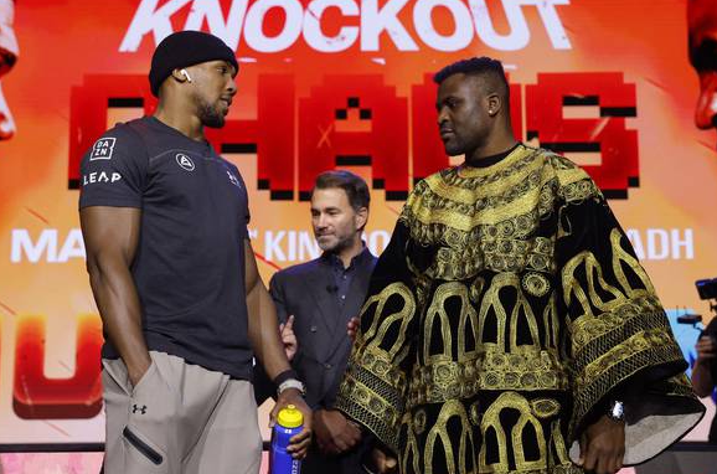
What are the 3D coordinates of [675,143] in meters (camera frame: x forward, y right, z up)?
(4.93, 1.63, 0.48)

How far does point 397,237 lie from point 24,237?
301 cm

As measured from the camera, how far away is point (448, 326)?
7.35 feet

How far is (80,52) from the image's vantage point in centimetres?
505

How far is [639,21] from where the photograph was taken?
5020mm

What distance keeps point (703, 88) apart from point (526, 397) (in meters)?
3.40

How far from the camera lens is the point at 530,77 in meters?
5.02

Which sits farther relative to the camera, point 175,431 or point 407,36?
point 407,36

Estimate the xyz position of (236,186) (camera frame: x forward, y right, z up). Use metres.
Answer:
(2.32, -0.30, 0.12)

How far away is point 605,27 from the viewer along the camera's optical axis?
503 cm

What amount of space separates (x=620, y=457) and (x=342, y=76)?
330 centimetres

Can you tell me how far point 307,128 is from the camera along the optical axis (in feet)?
16.4

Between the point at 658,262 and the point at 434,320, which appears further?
the point at 658,262

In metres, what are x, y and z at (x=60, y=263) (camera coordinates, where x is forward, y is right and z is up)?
(4.86, -1.52, -0.14)

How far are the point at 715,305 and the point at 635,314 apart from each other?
2562 millimetres

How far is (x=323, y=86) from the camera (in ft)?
16.4

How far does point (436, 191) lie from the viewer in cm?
245

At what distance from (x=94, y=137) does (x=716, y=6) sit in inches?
131

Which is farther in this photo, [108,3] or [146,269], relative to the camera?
[108,3]

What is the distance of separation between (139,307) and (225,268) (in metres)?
0.24

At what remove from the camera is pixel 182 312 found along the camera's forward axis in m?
2.09
